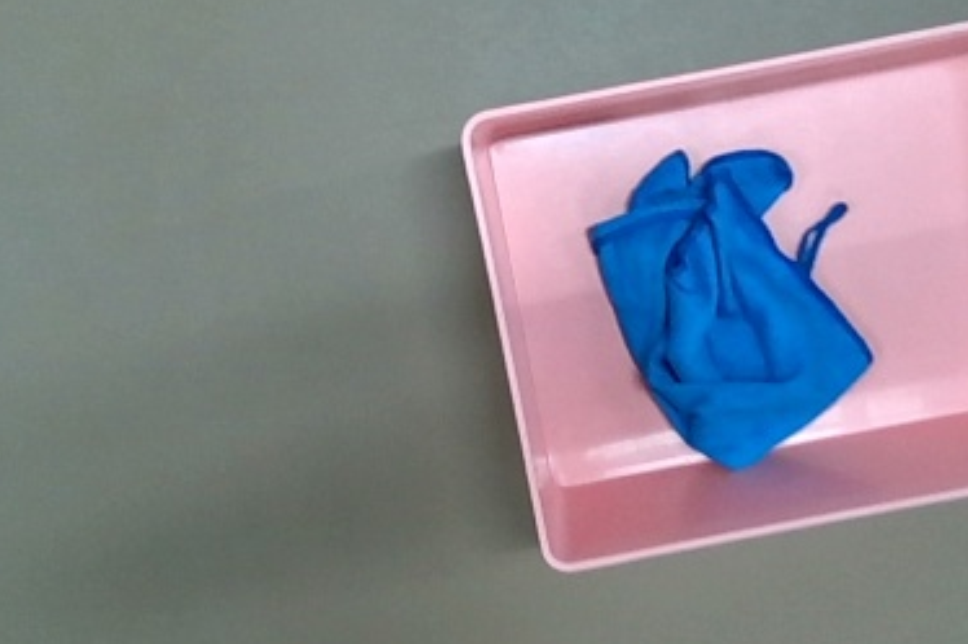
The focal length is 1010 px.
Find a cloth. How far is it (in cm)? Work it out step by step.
Location: (741, 347)
Edges: (650, 172), (827, 405)
Size in pixels = sqrt((827 - 650)^2 + (405 - 172)^2) = 293 px
Real size ≈ 17.4 cm
Distance = focal length * real size / size in pixels = 1010 * 17.4 / 293 = 60.0 cm
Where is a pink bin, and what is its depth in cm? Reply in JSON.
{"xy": [966, 140], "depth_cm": 58.6}
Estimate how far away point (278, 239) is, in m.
0.59
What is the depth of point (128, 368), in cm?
60.3
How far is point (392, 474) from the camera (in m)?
0.62
